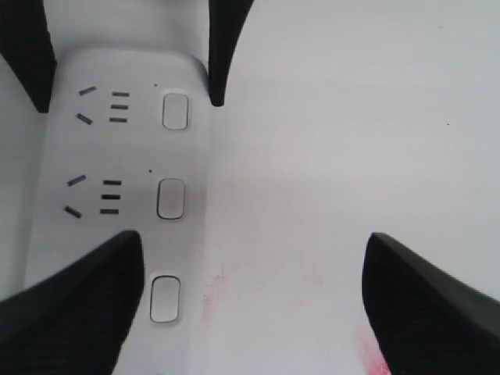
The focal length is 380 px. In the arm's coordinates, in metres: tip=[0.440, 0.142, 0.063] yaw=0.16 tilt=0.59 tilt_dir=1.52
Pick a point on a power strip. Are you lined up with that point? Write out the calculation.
Power strip: pixel (123, 163)
Going straight down, the gripper lands at: (227, 269)
Gap right in the picture ≈ -0.050 m
Gap up in the picture ≈ 0.046 m
Picture right, in the arm's axes = (cos(yaw), sin(yaw)) = (cos(0.16), sin(0.16)) = (0.987, 0.159)
Picture up, in the arm's axes = (-sin(yaw), cos(yaw)) = (-0.159, 0.987)
Move = gap right × picture right + gap up × picture up = -0.050 × (0.987, 0.159) + 0.046 × (-0.159, 0.987) = (-0.057, 0.037) m
Target = tip + move = (0.440, 0.142) + (-0.057, 0.037) = (0.383, 0.179) m
Distance to move = √((-0.057)² + 0.037²) = 0.068 m
Lined up (within 0.02 m)? 0.068 ≥ 0.02, so no
